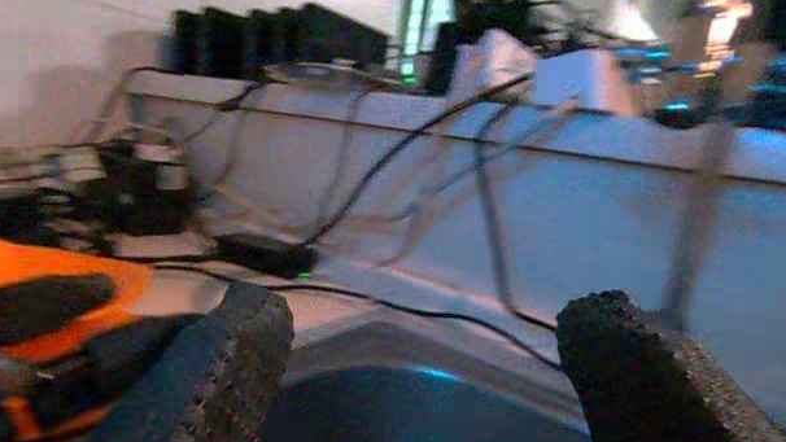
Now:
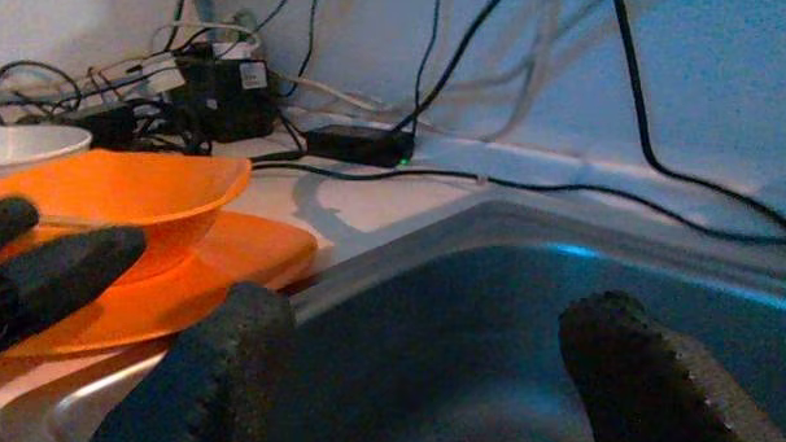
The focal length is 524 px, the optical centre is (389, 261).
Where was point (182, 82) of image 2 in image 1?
[99, 175]
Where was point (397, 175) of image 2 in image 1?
[296, 288]
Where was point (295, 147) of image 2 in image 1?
[203, 249]
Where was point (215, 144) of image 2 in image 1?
[125, 236]
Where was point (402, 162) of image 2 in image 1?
[302, 275]
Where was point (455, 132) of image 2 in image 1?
[352, 254]
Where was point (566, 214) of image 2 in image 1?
[439, 339]
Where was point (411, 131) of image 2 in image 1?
[314, 248]
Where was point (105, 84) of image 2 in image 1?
[19, 165]
